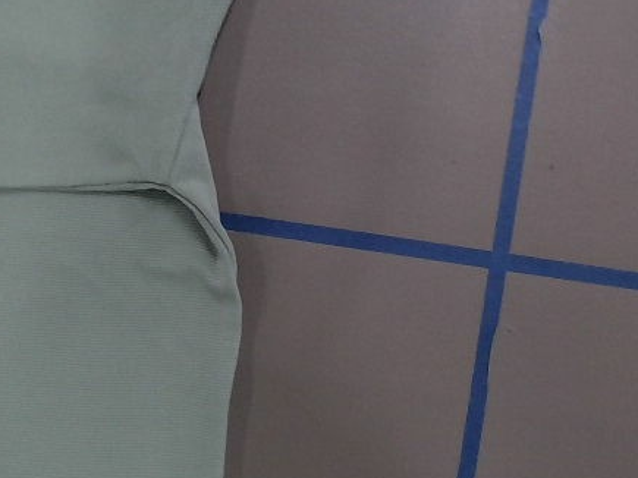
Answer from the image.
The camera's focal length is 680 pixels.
### Guess how far pixel (34, 164) is from the lens.
15.2 in

### depth from camera for pixel (231, 162)
15.2 in

### What's the distance from my viewpoint to pixel (324, 477)?
14.9 in

### Say the depth of pixel (496, 106).
15.0 in

### Pixel (175, 216) is how far from the camera?
15.0 in

### Camera distance of pixel (239, 159)?
15.2 in

### distance from camera to pixel (531, 176)?
14.9 in

